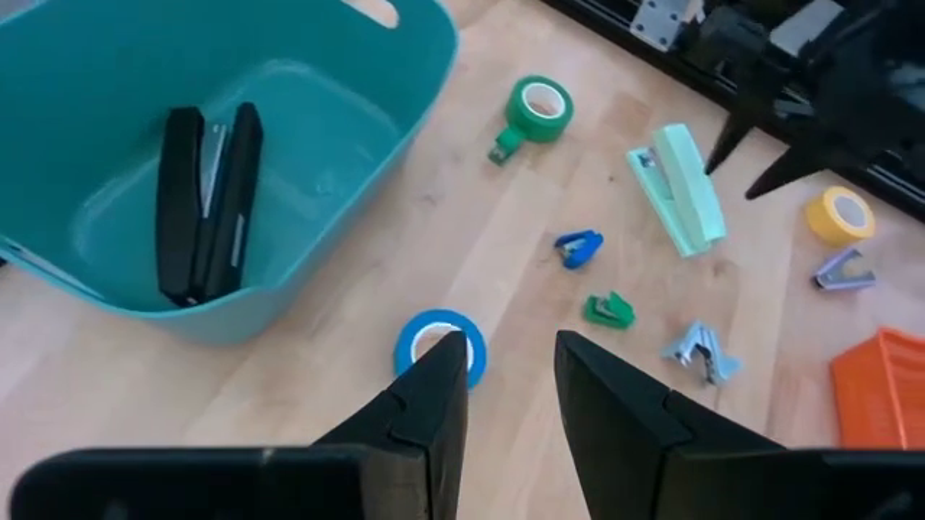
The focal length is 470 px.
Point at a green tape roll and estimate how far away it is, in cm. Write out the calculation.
Position in the image: (541, 109)
Edge pixels: (506, 115), (560, 135)
Apparent size = √((560 − 506)² + (135 − 115)²) = 58 px
True size ≈ 5.4 cm
Distance = focal length × true size ÷ apparent size = 470 × 5.4 ÷ 58 = 43.8 cm
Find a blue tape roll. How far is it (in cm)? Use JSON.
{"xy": [438, 318], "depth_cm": 32.6}
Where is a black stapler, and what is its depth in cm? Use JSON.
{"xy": [210, 159], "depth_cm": 33.2}
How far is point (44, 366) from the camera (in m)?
0.28
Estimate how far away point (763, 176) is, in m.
0.37
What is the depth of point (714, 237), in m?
0.41
